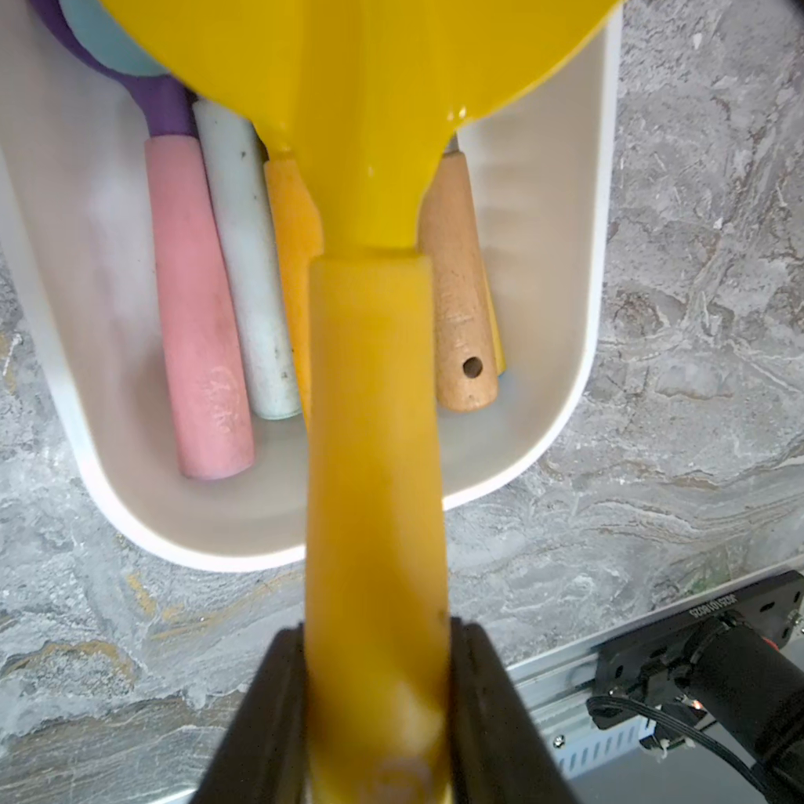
If the gripper moved sideways into the pink handle, which side of the gripper, right or left, would lead into the contact, as the camera sees it?
left
If the robot's leftward approach in the camera view was meant to end in line with the pink handle, which error did it make, stopped short or overshot?
stopped short
Suppose a sheet of paper hides the photo's right half. Would most of the white storage box @ (53, 125) be hidden?
no
